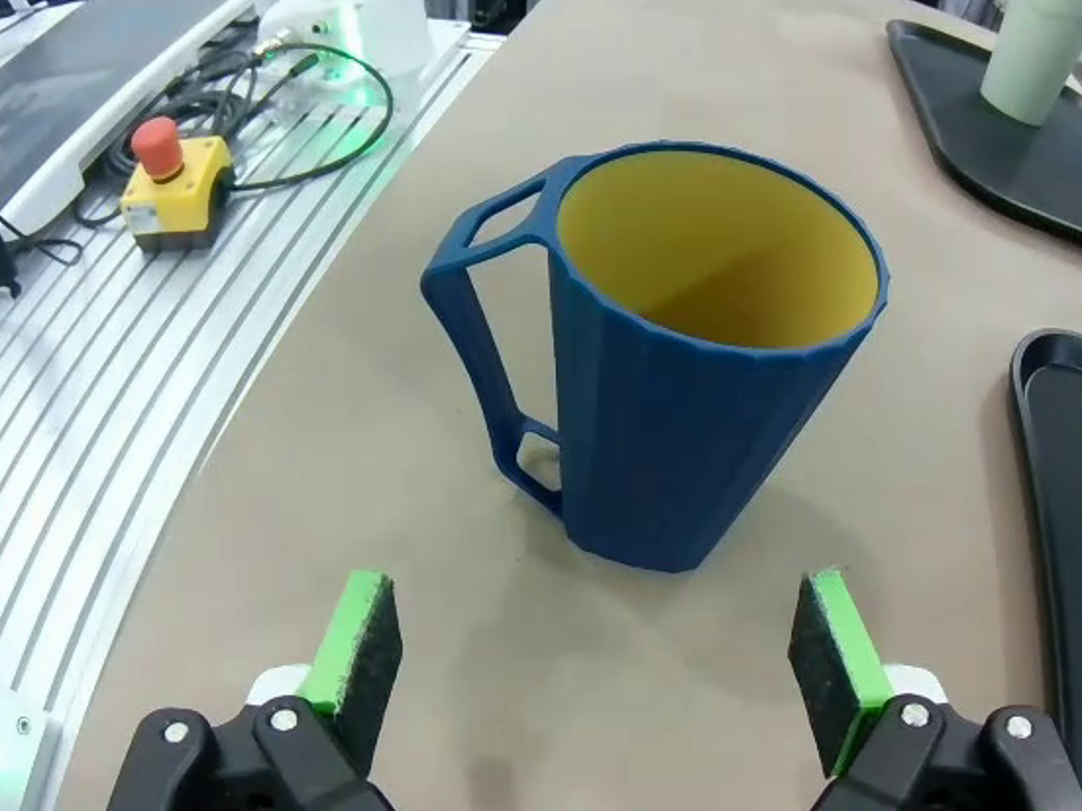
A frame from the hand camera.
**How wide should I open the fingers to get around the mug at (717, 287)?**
9.7 cm

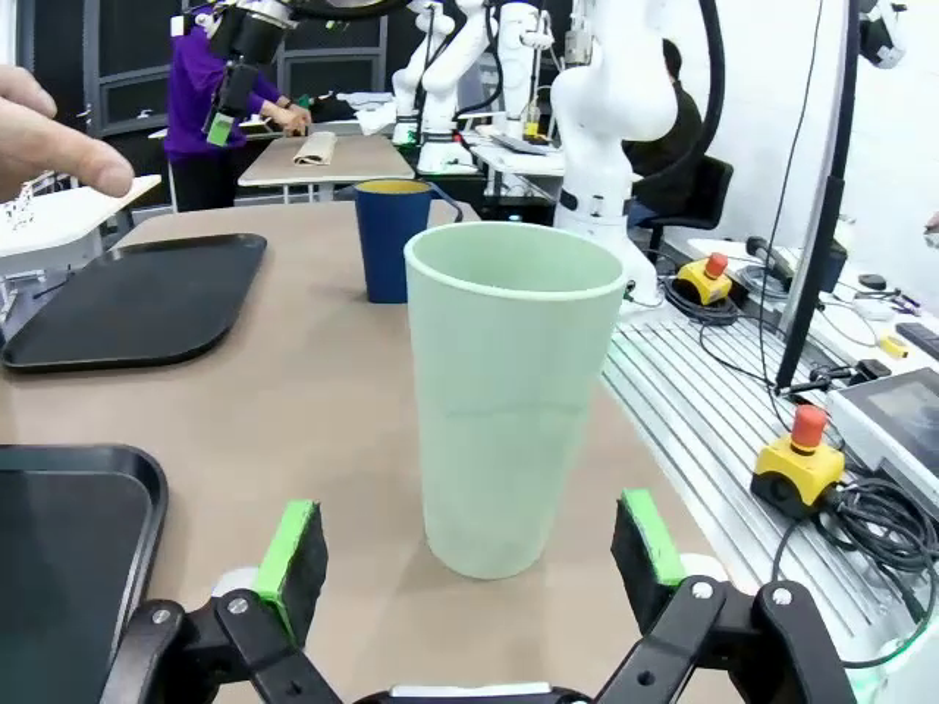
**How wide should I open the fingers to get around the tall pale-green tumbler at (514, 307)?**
6.9 cm

